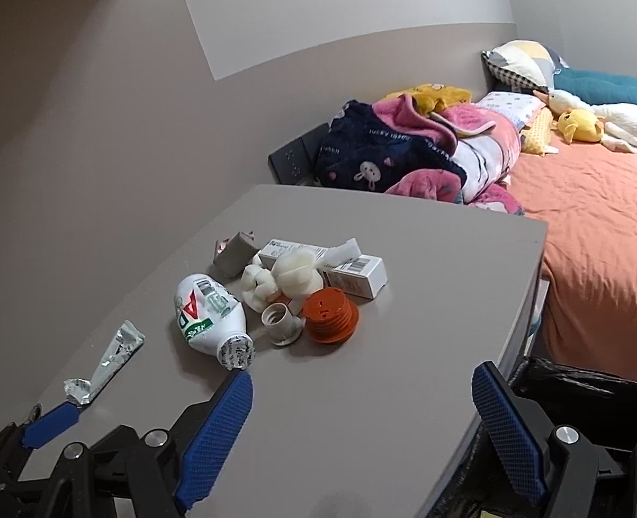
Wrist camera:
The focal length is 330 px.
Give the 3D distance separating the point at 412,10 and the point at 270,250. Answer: approx. 995 millimetres
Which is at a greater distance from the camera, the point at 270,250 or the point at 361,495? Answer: the point at 270,250
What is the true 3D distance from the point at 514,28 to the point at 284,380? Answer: approx. 2784 millimetres
